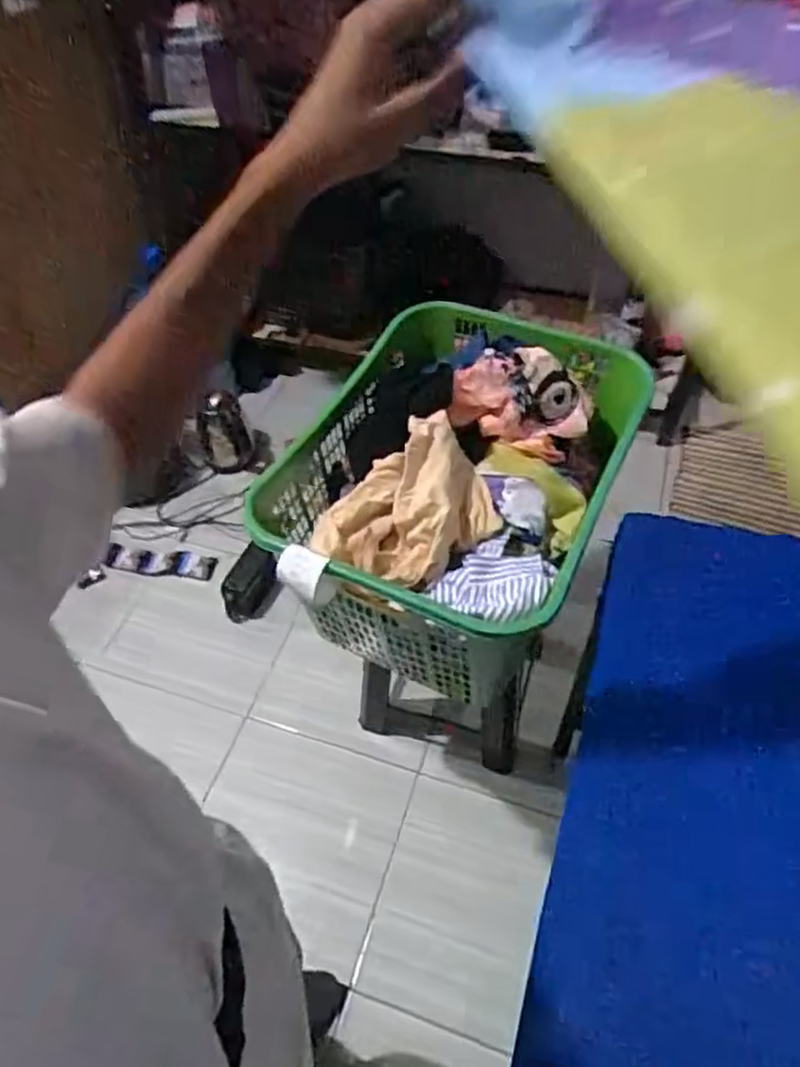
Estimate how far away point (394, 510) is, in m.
0.864
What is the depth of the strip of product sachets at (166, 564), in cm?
181.5
